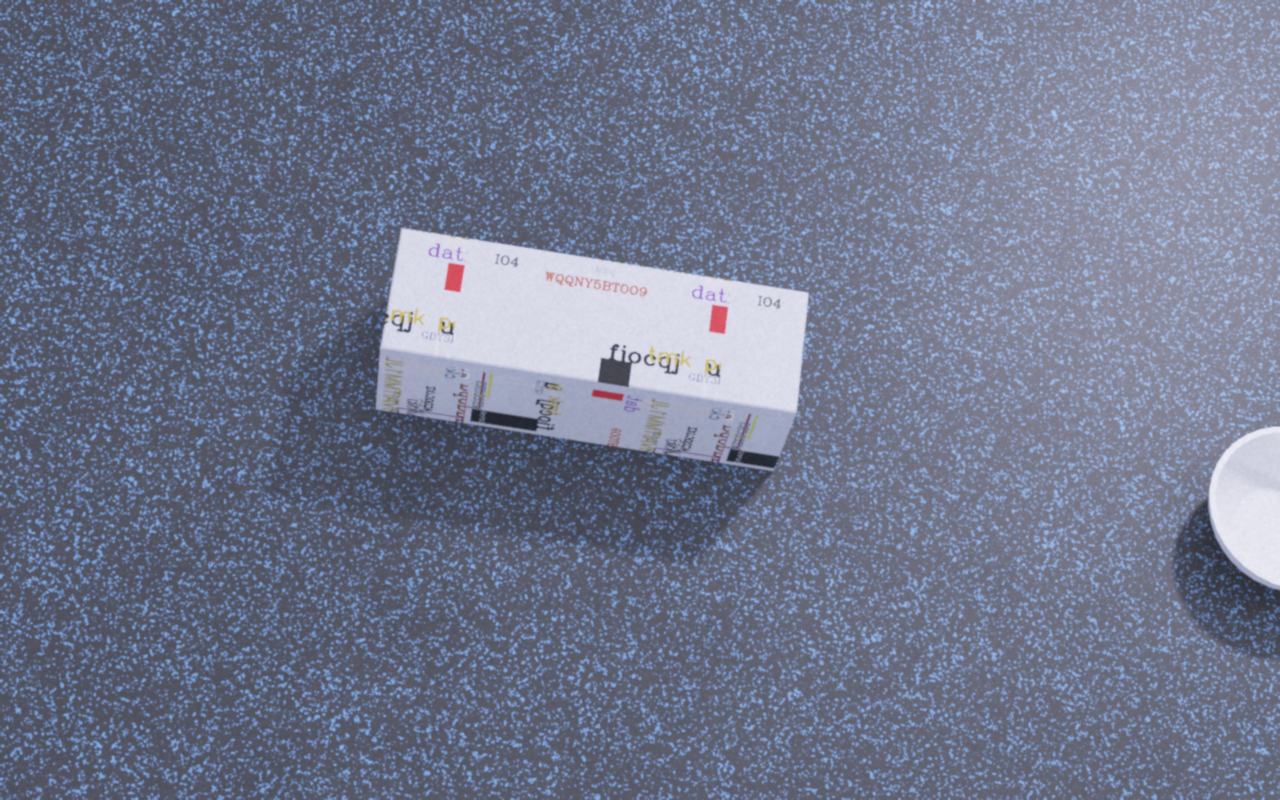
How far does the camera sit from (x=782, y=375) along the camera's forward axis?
1344 millimetres

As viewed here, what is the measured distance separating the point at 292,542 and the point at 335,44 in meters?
0.28

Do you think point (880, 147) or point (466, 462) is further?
point (880, 147)

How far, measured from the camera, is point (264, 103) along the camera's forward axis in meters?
1.46

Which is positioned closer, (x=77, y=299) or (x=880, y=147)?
(x=77, y=299)

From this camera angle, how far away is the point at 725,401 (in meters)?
1.34

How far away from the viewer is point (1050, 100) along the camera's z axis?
1513mm

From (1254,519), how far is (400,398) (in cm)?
43.3

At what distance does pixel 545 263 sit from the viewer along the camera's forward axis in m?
1.35

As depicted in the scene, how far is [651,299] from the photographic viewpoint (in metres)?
1.35

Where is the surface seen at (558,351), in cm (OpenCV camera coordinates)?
(-3.9, -2.3, 133.6)

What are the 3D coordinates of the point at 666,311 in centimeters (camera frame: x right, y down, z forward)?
(1.3, -4.3, 135.2)

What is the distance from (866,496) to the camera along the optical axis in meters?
1.40

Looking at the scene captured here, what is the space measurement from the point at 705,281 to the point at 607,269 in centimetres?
4.8

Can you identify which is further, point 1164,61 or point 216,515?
point 1164,61

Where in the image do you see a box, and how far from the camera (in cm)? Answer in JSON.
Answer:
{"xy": [591, 350], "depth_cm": 133.8}

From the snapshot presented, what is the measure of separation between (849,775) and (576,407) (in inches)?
8.65

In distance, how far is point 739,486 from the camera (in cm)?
139.5
